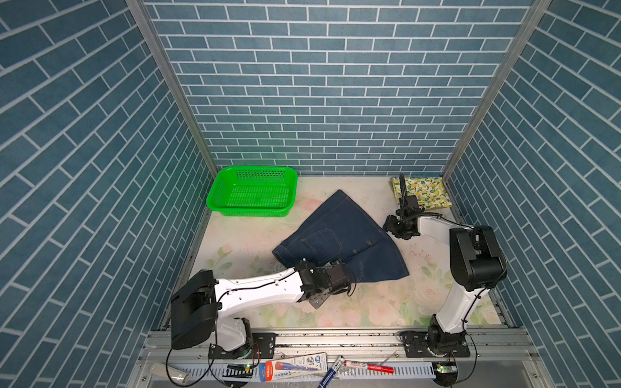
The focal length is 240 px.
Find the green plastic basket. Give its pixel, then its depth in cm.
(234, 191), 118.1 cm
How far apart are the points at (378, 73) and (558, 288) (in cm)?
87.6
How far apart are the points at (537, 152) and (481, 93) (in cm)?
34.5
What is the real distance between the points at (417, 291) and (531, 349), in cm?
36.2
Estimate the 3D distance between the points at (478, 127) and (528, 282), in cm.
63.2
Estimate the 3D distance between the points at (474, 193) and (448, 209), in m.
0.13
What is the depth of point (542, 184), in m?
0.72
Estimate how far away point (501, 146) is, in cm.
89.1
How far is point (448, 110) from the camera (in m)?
1.00
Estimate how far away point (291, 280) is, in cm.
51.9
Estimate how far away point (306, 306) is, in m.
0.83
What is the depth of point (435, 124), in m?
1.05
